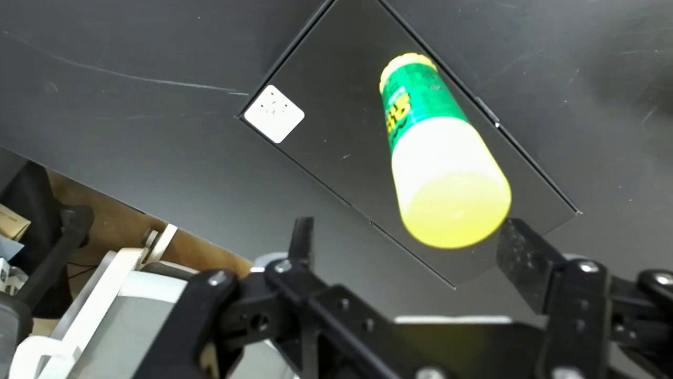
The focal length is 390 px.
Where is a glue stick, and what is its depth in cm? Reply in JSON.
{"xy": [439, 152], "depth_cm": 11.1}
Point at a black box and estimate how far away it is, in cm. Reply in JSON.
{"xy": [346, 142], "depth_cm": 22.4}
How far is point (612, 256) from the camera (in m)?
0.360
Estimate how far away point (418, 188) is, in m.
0.107
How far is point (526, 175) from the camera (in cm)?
22.8
